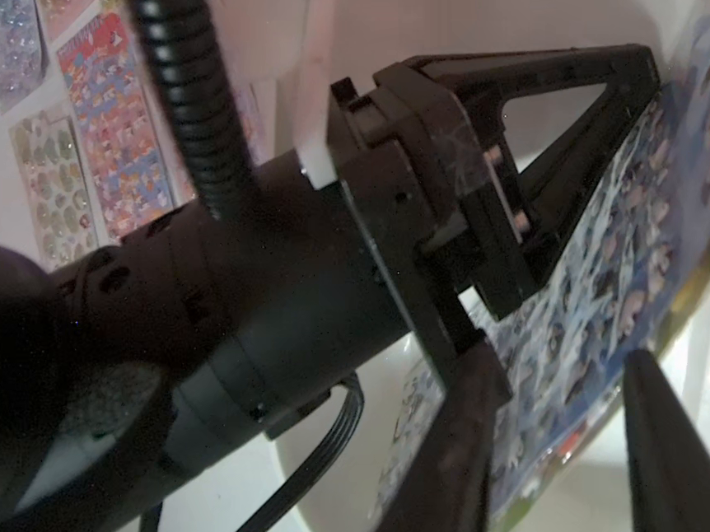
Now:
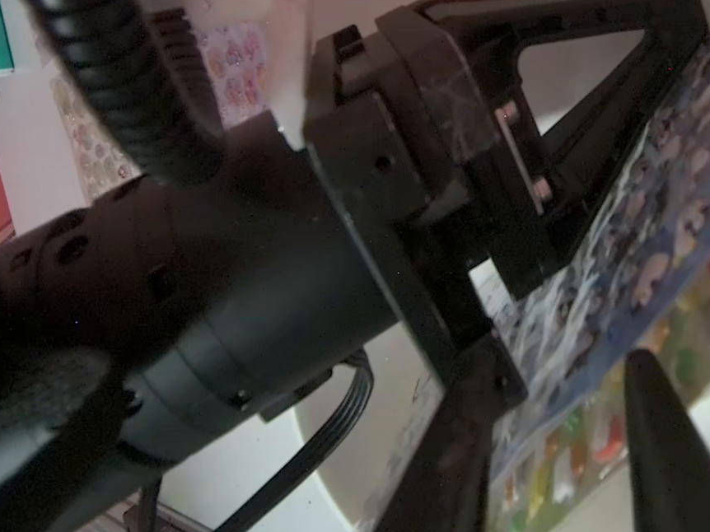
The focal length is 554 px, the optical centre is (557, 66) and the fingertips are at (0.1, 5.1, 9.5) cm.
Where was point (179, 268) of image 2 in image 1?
[213, 294]
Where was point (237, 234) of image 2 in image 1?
[261, 264]
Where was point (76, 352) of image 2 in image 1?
[127, 366]
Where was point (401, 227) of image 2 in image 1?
[414, 250]
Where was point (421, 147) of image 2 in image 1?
[431, 185]
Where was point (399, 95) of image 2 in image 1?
[414, 142]
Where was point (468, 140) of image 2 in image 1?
[468, 179]
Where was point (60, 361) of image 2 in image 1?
[112, 374]
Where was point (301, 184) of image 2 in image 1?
[319, 219]
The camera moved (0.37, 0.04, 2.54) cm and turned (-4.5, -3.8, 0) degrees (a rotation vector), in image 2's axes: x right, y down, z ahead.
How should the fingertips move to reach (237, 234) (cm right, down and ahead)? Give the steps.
Match in image 1: (261, 264)
Lens distortion: small
Without the rotation = (261, 264) rotated by (4.5, 3.8, 0) degrees = (313, 211)
Disparity in x = 313 − 237 = 76 px
Pixels from centre = 313 − 557 = -244 px
Depth = (focal length × move right − pixels from centre × move ahead) / disparity = (554 × 0.37 − (-244) × 2.54) / 76 = (204.98 − (-619.76)) / 76 = 824.74 / 76 = 10.9 cm
Right of the camera ≈ -6.3 cm
Down from the camera ≈ 3.1 cm
From the fingertips = (right, down, depth) − fingertips = (-6.3, 3.1, 10.9) − (0.1, 5.1, 9.5) = (-6.4, -2.0, 1.4) cm
Between the fingers? no
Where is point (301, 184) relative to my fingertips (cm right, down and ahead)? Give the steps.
Match in image 1: (319, 219)
Lens distortion: small
Without the rotation = (319, 219) rotated by (4.5, 3.8, 0) degrees = (365, 170)
Disparity in x = 365 − 301 = 64 px
Pixels from centre = 365 − 557 = -192 px
Depth = (focal length × move right − pixels from centre × move ahead) / disparity = (554 × 0.37 − (-192) × 2.54) / 64 = (204.98 − (-487.68)) / 64 = 692.66 / 64 = 10.8 cm
Right of the camera = (x − centre x) × depth / focal length = (301 − 557) × 10.8 / 554 = -5.0 cm
Down from the camera = (y − centre y) × depth / focal length = (184 − 66) × 10.8 / 554 = 2.3 cm
From the fingertips = (right, down, depth) − fingertips = (-5.0, 2.3, 10.8) − (0.1, 5.1, 9.5) = (-5.1, -2.8, 1.3) cm
Between the fingers? no
